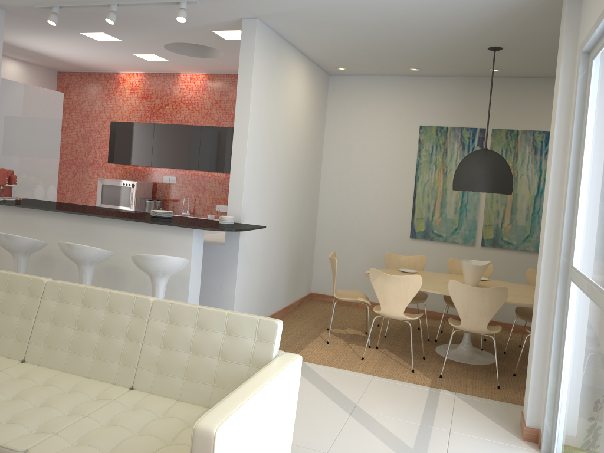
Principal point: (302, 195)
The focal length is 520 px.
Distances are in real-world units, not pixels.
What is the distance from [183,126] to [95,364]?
204 inches

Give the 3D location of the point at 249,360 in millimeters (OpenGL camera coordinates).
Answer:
(-277, -865, -2738)

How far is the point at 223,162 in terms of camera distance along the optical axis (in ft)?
24.6

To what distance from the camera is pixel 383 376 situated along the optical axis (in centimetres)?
465

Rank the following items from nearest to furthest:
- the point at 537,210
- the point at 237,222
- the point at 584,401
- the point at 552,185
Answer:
the point at 584,401
the point at 552,185
the point at 237,222
the point at 537,210

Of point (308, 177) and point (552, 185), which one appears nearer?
point (552, 185)

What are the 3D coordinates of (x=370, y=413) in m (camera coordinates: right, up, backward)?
(0.50, -1.61, -3.85)

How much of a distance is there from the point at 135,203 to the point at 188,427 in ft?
19.0

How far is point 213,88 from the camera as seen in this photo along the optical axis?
26.1 ft

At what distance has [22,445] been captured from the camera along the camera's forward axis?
2.24m

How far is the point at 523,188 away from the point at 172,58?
4930 millimetres

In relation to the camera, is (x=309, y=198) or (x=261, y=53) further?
(x=309, y=198)

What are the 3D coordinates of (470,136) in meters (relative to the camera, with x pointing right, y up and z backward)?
(2.17, 0.76, -6.71)

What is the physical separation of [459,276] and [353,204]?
6.08ft

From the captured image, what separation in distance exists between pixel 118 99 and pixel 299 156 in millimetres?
3754

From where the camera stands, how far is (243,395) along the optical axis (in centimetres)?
222

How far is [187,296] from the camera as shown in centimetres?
454

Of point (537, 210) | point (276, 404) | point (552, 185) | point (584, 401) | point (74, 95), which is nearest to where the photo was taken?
point (276, 404)

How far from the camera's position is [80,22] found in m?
5.69

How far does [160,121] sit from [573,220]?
6.44 meters

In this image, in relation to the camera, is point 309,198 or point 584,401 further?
point 309,198

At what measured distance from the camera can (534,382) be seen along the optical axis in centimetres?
362

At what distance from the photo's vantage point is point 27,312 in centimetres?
323
